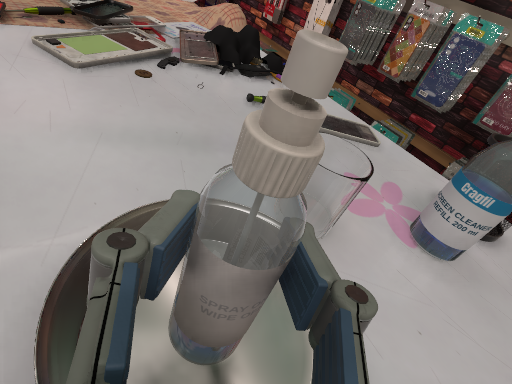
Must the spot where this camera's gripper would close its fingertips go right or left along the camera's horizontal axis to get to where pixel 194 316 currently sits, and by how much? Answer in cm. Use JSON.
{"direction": "left", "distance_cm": 1.8}

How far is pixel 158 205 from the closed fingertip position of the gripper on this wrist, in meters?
0.08

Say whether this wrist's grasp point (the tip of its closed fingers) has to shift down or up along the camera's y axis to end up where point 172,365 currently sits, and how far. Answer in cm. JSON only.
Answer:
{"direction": "down", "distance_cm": 6.6}

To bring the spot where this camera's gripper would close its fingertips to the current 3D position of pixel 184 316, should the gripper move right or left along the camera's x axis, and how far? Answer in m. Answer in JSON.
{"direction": "left", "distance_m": 0.023}

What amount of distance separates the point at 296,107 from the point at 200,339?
0.349 ft

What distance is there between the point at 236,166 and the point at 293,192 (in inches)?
0.73

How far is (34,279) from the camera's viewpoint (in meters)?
0.17

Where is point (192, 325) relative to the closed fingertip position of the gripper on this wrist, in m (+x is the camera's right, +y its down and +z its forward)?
(-0.020, 0.036, 0.001)

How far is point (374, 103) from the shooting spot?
1074 millimetres

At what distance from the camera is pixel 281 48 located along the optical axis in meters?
1.33

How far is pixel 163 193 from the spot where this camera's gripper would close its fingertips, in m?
0.15

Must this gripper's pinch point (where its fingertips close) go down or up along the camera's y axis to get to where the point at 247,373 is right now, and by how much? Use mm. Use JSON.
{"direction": "down", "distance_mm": 75}

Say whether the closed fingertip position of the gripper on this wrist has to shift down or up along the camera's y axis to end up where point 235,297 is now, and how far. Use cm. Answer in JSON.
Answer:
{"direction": "down", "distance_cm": 1.8}

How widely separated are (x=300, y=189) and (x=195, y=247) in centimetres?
4.3

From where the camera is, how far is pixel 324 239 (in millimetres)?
270

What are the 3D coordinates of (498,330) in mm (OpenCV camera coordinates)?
(202, 115, 249)

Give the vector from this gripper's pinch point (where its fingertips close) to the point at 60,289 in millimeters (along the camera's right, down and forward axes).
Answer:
(-80, 24, 8)

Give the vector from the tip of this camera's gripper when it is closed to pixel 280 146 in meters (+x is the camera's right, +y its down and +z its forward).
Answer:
(0.014, -0.032, -0.047)

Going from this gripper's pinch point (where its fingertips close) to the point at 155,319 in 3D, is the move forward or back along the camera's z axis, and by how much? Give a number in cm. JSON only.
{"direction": "forward", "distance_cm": 3.8}

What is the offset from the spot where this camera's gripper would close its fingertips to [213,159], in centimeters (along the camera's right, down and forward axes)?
(-3.7, -5.4, 18.6)
